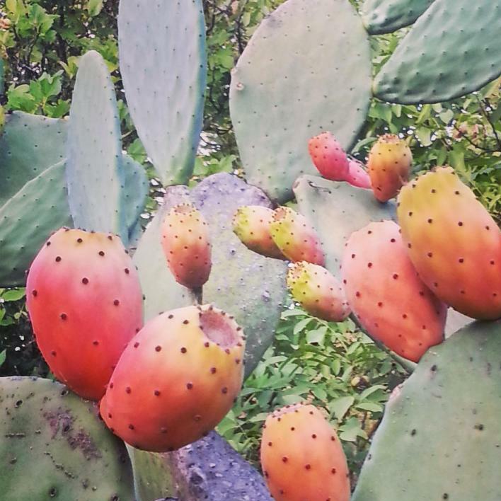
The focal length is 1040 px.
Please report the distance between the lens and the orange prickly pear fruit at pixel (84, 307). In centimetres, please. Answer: 52.2 cm
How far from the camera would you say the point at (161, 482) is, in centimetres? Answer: 72.6 cm
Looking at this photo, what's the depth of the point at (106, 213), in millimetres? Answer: 734 mm
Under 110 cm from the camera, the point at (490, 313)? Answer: Yes
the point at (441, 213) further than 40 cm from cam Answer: Yes
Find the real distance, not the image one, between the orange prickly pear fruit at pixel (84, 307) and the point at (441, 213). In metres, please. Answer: 0.189 m
